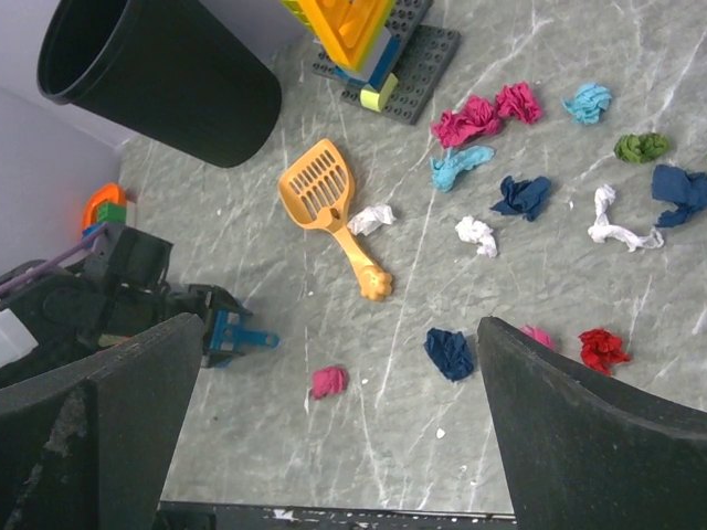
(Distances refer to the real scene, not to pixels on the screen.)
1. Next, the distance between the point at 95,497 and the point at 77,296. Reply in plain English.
Looks like 44.1 centimetres.
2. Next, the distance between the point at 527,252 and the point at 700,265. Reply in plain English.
Looks like 14.5 centimetres.
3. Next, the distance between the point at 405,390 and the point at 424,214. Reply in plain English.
Looks like 20.2 centimetres.
